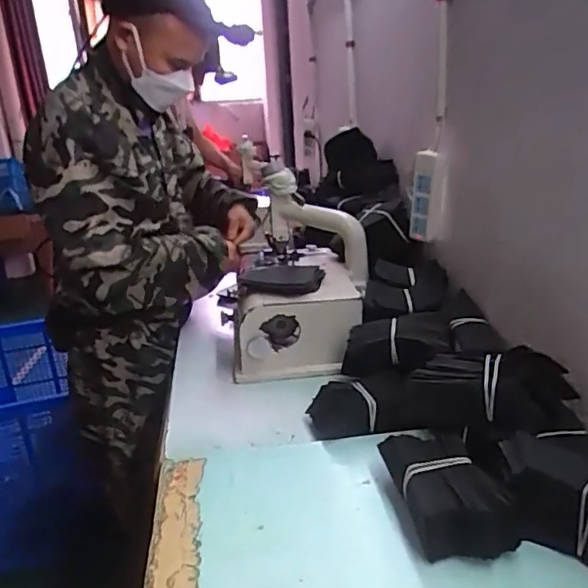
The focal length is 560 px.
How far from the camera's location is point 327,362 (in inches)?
40.99

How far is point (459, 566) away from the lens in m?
0.578

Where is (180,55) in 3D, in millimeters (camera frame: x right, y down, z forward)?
(-215, -450, 1047)

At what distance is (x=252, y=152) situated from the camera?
2144mm

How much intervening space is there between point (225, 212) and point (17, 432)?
0.846 m

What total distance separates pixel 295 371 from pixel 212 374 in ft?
0.574

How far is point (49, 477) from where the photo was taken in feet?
5.078

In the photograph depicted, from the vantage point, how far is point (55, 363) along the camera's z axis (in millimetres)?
2056

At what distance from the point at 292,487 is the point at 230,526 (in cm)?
10.5

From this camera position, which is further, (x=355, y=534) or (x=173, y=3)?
(x=173, y=3)

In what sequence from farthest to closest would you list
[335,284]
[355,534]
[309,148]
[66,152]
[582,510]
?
1. [309,148]
2. [335,284]
3. [66,152]
4. [355,534]
5. [582,510]

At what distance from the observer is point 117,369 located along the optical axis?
1129 mm

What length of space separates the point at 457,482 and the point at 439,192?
25.73 inches

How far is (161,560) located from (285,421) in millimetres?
322

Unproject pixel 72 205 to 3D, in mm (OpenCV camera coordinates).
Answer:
(-382, -152, 957)

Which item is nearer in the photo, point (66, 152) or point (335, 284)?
point (66, 152)

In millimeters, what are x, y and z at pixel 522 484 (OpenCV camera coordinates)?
(241, 202, 588)

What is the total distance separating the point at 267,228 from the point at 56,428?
2.748 feet

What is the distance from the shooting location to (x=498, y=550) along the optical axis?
22.84 inches

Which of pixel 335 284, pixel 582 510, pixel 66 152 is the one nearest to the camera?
pixel 582 510

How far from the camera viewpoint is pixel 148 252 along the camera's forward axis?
3.311 ft

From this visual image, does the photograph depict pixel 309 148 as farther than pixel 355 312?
Yes

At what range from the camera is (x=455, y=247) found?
1.094 metres
